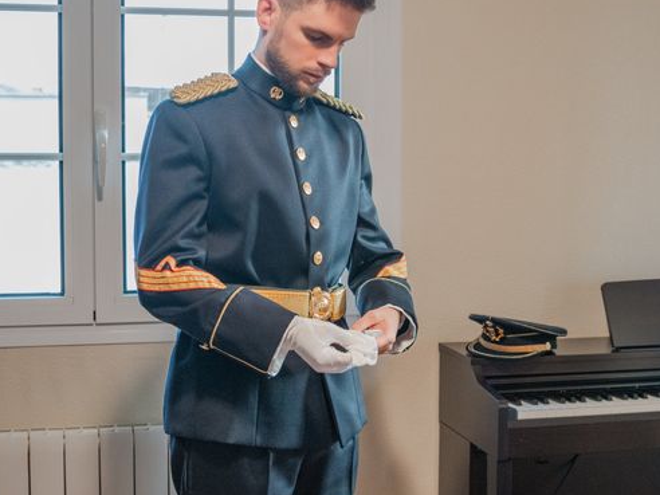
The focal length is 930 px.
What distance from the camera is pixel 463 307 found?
245 centimetres

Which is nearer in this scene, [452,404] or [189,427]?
[189,427]

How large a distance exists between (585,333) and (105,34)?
1.48 m

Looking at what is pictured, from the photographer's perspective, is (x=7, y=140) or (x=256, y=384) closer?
(x=256, y=384)

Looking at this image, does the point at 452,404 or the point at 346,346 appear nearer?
the point at 346,346

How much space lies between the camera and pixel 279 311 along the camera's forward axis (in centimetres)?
142

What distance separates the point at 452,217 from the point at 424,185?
115 mm

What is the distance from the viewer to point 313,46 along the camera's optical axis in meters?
1.51

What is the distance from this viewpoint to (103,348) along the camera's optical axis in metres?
2.27

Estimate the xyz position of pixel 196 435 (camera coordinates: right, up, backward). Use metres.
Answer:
(-0.21, -0.30, -1.49)

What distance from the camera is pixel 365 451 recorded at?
7.94ft

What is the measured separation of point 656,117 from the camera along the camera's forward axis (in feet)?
8.29

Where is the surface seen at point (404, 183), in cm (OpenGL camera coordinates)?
(19, 17, -239)

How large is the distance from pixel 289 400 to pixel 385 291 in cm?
27

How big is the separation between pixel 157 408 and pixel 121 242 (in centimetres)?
42

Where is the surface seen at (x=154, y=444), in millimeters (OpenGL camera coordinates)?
(-415, -467, -2204)

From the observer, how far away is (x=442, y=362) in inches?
93.7

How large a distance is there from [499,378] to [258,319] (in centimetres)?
92

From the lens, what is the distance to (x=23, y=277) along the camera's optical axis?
2302mm

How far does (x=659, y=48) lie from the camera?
8.24ft

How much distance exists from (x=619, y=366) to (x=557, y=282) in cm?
36
